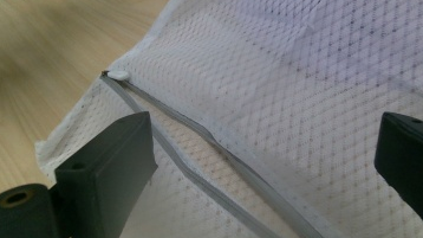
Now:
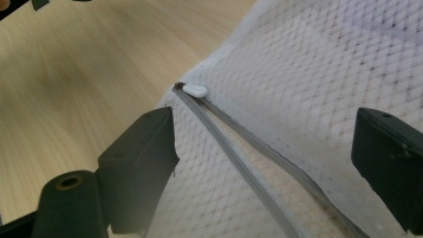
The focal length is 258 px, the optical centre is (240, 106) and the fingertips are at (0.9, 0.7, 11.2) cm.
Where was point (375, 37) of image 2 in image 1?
[260, 21]
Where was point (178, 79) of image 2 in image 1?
[105, 68]
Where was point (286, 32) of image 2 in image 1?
[194, 23]
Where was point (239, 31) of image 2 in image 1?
[157, 25]
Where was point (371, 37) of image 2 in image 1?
[257, 22]
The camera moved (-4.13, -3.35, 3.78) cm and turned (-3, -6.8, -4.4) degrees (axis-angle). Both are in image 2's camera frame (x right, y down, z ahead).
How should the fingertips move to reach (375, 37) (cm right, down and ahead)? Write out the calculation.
In image 1: (260, 21)
Lens distortion: small
Corrected for the turn = (260, 21) rotated by (3, 6.8, 4.4) degrees = (299, 7)
Parallax in x = 299 - 375 = -76 px
Pixels from centre = 299 - 240 = 59 px
Depth = (focal length * move right - pixels from centre * move ahead) / parallax = (258 * (-4.13) - 59 * 3.78) / (-76) = (-1065.54 - 223.02) / (-76) = -1288.56 / (-76) = 17.0 cm
Right of the camera = (x - centre x) * depth / focal length = (375 - 240) * 17.0 / 258 = 8.9 cm
Down from the camera = (y - centre y) * depth / focal length = (37 - 106) * 17.0 / 258 = -4.5 cm
From the fingertips = (right, down, depth) - fingertips = (8.9, -4.5, 17.0) - (0.9, 0.7, 11.2) = (8.0, -5.2, 5.8) cm
Between the fingers? no
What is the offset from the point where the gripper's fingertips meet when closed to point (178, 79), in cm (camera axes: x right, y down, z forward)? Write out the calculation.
In image 1: (105, 68)
Lens distortion: small
Corrected for the turn = (105, 68) rotated by (3, 6.8, 4.4) degrees = (144, 48)
Parallax in x = 144 - 178 = -34 px
Pixels from centre = 144 - 240 = -96 px
Depth = (focal length * move right - pixels from centre * move ahead) / parallax = (258 * (-4.13) - (-96) * 3.78) / (-34) = (-1065.54 - (-362.88)) / (-34) = -702.66 / (-34) = 20.7 cm
Right of the camera = (x - centre x) * depth / focal length = (178 - 240) * 20.7 / 258 = -5.0 cm
Down from the camera = (y - centre y) * depth / focal length = (79 - 106) * 20.7 / 258 = -2.2 cm
From the fingertips = (right, down, depth) - fingertips = (-5.0, -2.2, 20.7) - (0.9, 0.7, 11.2) = (-5.9, -2.9, 9.5) cm
Between the fingers? no
